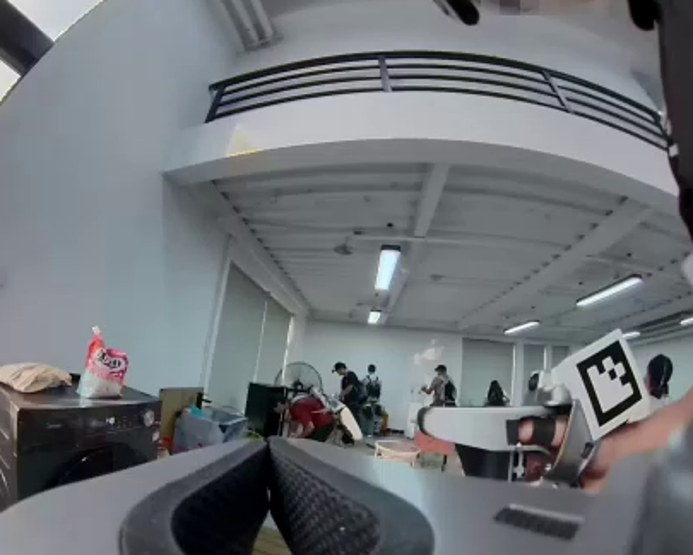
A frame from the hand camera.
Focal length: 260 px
What's the z-distance of the surface at [213, 132] from the camera, in m? A rough figure will do.
about 1.7m
What's the z-distance of the surface at [456, 250] from the camera, in m? A rough figure will do.
about 3.2m
What's the z-distance of the surface at [349, 100] from the camera, in m? A rough figure will do.
about 1.6m
What's the z-distance of the surface at [401, 237] from the camera, in m? A rough figure will do.
about 2.7m
What's the z-distance of the surface at [474, 333] from the camera, in m? A rough figure will do.
about 6.1m
What's the z-distance of the surface at [264, 297] from the camera, in m? A rough figure will do.
about 4.1m
